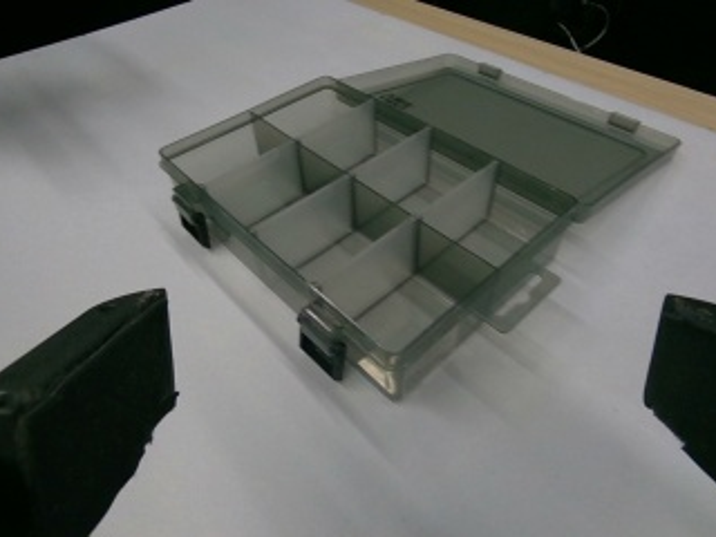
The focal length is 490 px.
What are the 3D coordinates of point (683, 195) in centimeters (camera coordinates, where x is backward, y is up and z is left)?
(-29.4, 4.4, -19.9)

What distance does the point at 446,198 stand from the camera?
24.3cm

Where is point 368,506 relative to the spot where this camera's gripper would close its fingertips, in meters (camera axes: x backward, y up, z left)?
(-0.072, -0.084, 0.005)

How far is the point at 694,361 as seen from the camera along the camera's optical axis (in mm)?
74

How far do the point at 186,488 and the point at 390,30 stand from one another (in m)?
0.45

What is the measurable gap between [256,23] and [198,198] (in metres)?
0.35

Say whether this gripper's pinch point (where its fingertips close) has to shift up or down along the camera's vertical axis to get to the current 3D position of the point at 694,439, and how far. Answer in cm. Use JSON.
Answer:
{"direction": "down", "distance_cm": 2.0}

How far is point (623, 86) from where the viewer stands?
1.402ft

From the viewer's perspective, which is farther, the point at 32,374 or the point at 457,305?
the point at 457,305

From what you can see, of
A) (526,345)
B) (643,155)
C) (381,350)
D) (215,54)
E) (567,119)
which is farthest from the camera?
(215,54)

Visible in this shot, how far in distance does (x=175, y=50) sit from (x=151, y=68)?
0.129ft

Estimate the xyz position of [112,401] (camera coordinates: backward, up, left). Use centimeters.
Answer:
(-7.1, -1.9, 3.6)

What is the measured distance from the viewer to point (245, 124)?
309 millimetres

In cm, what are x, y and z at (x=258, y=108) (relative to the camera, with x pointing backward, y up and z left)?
(-31.0, 10.2, 6.3)

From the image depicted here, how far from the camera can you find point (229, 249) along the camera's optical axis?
284 millimetres

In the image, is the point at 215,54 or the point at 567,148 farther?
the point at 215,54

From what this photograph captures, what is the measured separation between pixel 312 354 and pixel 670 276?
190 millimetres

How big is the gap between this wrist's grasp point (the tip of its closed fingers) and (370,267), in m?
0.12

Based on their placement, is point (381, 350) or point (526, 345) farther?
point (526, 345)

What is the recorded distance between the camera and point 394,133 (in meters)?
0.32

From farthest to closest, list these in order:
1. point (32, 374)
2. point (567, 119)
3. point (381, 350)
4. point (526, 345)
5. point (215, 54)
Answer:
1. point (215, 54)
2. point (567, 119)
3. point (526, 345)
4. point (381, 350)
5. point (32, 374)

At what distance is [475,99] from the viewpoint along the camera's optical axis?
37.9cm

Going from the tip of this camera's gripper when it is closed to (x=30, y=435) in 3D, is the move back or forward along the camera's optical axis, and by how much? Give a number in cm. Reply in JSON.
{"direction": "back", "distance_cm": 5.7}

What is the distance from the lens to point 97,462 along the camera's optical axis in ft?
0.22

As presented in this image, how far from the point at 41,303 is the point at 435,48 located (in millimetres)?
382

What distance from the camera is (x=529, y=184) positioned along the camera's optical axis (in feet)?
0.84

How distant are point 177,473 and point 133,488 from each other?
0.71 inches
